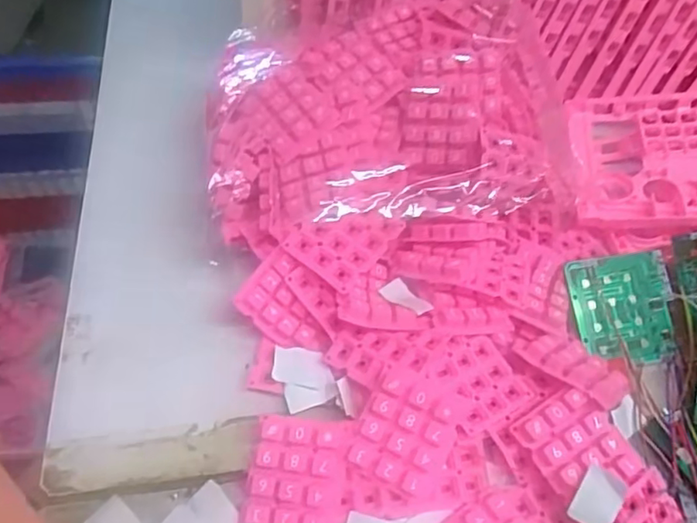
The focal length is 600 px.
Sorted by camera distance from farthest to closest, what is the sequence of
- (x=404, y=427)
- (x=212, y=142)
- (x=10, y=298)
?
(x=10, y=298), (x=212, y=142), (x=404, y=427)

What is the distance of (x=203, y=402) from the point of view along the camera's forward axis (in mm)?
343

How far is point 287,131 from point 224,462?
0.201m

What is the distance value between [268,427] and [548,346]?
172 millimetres

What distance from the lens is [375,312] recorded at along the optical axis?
34.2 cm

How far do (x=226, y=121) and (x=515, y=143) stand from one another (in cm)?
18.9

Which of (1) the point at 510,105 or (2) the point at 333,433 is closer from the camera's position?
(2) the point at 333,433

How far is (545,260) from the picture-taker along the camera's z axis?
1.286 ft

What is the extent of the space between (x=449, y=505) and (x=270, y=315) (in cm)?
14.6

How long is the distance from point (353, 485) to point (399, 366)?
0.067m

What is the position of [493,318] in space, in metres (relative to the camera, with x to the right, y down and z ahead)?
(0.086, 0.034, 0.356)

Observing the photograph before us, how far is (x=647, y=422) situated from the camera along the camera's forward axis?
1.165 feet

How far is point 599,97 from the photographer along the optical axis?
0.503m

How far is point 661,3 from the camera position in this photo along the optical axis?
44.5cm

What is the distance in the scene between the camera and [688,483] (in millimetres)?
326

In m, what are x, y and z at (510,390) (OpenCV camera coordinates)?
(0.093, 0.074, 0.343)

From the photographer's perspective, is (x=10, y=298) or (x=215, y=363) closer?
(x=215, y=363)

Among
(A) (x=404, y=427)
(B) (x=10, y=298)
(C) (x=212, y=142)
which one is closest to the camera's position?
(A) (x=404, y=427)

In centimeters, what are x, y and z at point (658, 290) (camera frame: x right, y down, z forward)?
(20.6, 1.9, 39.6)

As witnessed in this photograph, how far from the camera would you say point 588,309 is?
1.256ft

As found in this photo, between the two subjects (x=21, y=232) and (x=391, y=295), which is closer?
(x=391, y=295)

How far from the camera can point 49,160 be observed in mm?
1082

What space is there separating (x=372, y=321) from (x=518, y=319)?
0.333 feet
